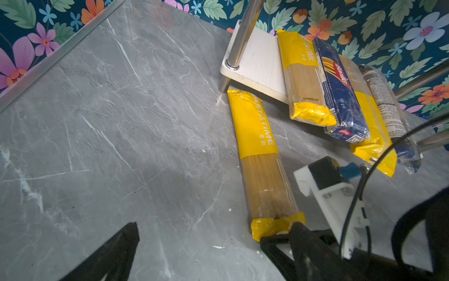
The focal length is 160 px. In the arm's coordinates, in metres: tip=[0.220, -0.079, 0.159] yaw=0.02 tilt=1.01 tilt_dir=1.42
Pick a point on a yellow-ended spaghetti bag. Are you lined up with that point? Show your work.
Yellow-ended spaghetti bag: at (309, 110)
Going straight down, the gripper lands at: (184, 237)
Error right in the picture ≈ 0.184 m
Error up in the picture ≈ 0.173 m
Picture right, in the arm's axes = (cos(yaw), sin(yaw)) = (cos(0.02), sin(0.02)) = (1.000, 0.020)
Picture up, in the arm's axes = (-sin(yaw), cos(yaw)) = (-0.020, 1.000)
Move = error right · picture right + error up · picture up = 0.184 · (1.000, 0.020) + 0.173 · (-0.020, 1.000) = (0.181, 0.177) m
Goal = tip + move = (0.220, -0.079) + (0.181, 0.177) = (0.401, 0.098) m
Length of the move = √(0.181² + 0.177²) = 0.253 m
Lined up (within 0.02 m)? 0.253 ≥ 0.02, so no
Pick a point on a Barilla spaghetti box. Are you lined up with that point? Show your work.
Barilla spaghetti box: at (351, 130)
Going straight down, the gripper lands at: (184, 237)
Error right in the picture ≈ 0.270 m
Error up in the picture ≈ 0.154 m
Picture right, in the arm's axes = (cos(yaw), sin(yaw)) = (cos(0.02), sin(0.02)) = (1.000, 0.020)
Picture up, in the arm's axes = (-sin(yaw), cos(yaw)) = (-0.020, 1.000)
Move = error right · picture right + error up · picture up = 0.270 · (1.000, 0.020) + 0.154 · (-0.020, 1.000) = (0.267, 0.159) m
Goal = tip + move = (0.220, -0.079) + (0.267, 0.159) = (0.487, 0.080) m
Length of the move = √(0.267² + 0.159²) = 0.311 m
Lined up (within 0.02 m)? 0.311 ≥ 0.02, so no
